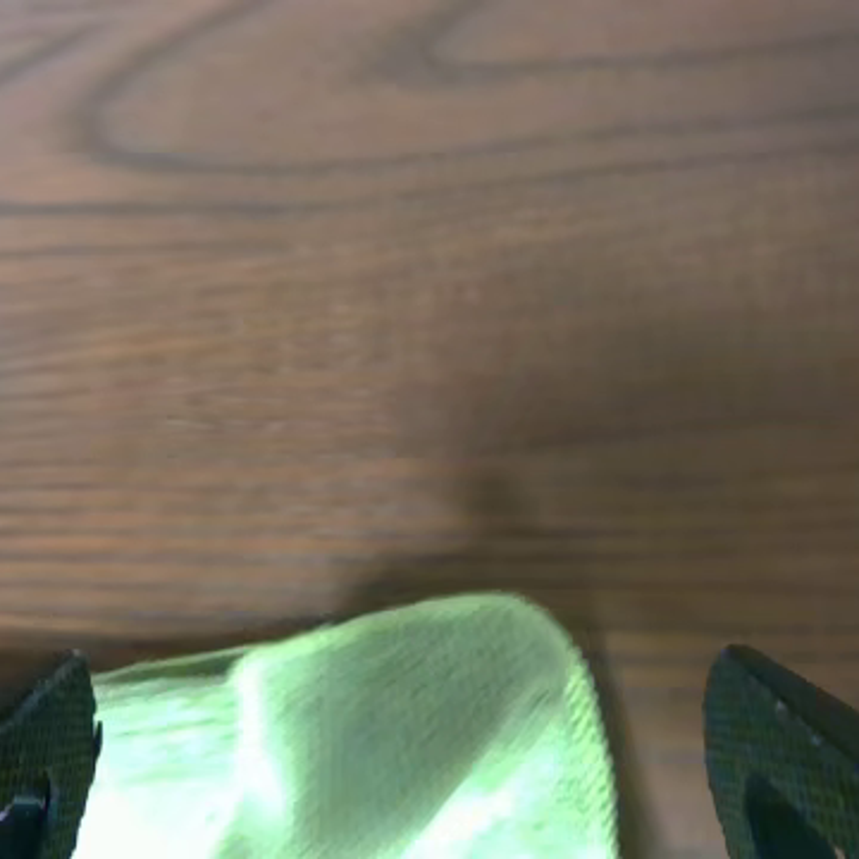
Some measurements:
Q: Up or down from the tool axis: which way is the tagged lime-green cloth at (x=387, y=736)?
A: Down
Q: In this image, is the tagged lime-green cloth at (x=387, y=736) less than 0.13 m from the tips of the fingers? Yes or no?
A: Yes
